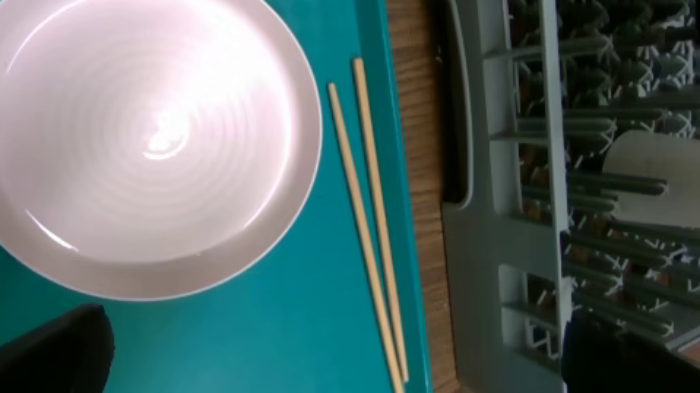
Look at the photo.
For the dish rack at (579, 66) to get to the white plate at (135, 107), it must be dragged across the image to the left.
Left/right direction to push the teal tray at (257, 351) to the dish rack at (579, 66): right.
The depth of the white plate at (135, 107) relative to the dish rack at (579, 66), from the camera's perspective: closer.
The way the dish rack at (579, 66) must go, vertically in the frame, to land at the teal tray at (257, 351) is down.
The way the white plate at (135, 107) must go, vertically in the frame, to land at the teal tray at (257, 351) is down.
